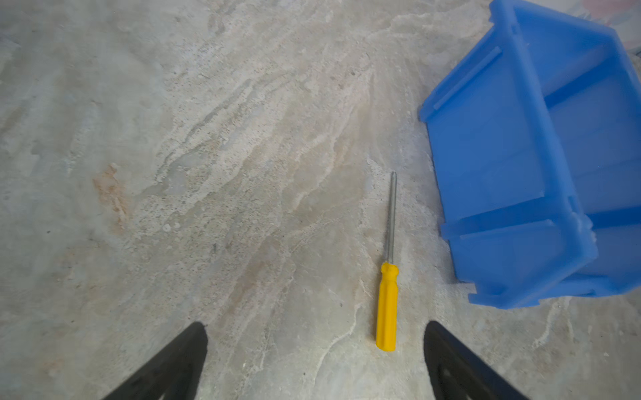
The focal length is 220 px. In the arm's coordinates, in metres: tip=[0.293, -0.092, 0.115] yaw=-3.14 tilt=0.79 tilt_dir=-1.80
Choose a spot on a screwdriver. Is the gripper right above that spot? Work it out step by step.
Screwdriver: pixel (387, 277)
Where the gripper would land: (286, 305)
Gap right in the image: about 0.090 m
Gap up in the image: about 0.020 m
Image right, in the arm's axes = (cos(yaw), sin(yaw)) = (cos(-3.14), sin(-3.14)) = (-1.000, -0.002)
Image up, in the arm's axes = (-sin(yaw), cos(yaw)) = (0.002, -1.000)
Move = gap right * image right + gap up * image up = 0.090 * (-1.000, -0.002) + 0.020 * (0.002, -1.000) = (-0.090, -0.020) m
New position = tip + move = (0.293, -0.092) + (-0.090, -0.020) = (0.203, -0.112) m
Distance to move = sqrt((-0.090)^2 + (-0.020)^2) = 0.092 m
Lined up (within 0.02 m)? 0.092 >= 0.02, so no
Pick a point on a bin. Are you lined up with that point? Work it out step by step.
Bin: pixel (486, 156)
Where the gripper would land: (286, 305)
Gap right in the image: about 0.162 m
Gap up in the image: about 0.115 m
Image right, in the arm's axes = (cos(yaw), sin(yaw)) = (cos(-3.14), sin(-3.14)) = (-1.000, -0.002)
Image up, in the arm's axes = (-sin(yaw), cos(yaw)) = (0.002, -1.000)
Move = gap right * image right + gap up * image up = 0.162 * (-1.000, -0.002) + 0.115 * (0.002, -1.000) = (-0.162, -0.115) m
New position = tip + move = (0.293, -0.092) + (-0.162, -0.115) = (0.131, -0.207) m
Distance to move = sqrt((-0.162)^2 + (-0.115)^2) = 0.199 m
Lined up (within 0.02 m)? 0.199 >= 0.02, so no
